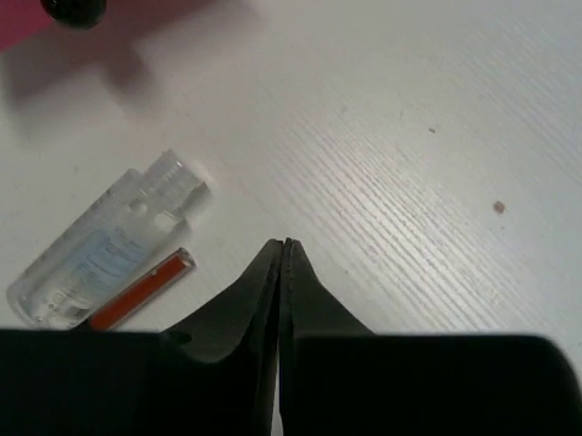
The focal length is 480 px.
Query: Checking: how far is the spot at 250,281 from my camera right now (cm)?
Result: 10.9 cm.
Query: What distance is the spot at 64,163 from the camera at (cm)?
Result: 31.0 cm.
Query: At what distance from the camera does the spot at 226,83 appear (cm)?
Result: 29.8 cm.
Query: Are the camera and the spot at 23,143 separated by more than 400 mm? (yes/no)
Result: No.
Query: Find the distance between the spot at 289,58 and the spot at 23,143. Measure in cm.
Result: 18.7 cm.
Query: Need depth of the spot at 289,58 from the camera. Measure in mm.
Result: 292 mm.
